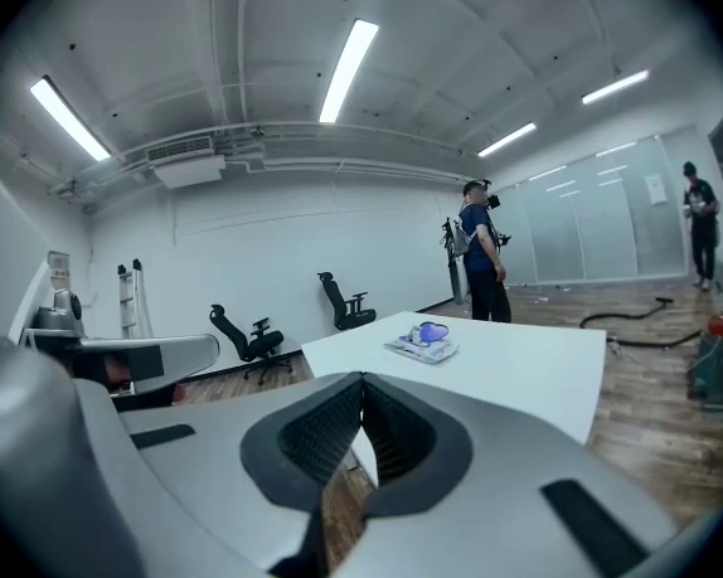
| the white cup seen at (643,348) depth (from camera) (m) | White cup not visible |
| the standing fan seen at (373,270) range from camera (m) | Not found |
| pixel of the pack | (423,341) |
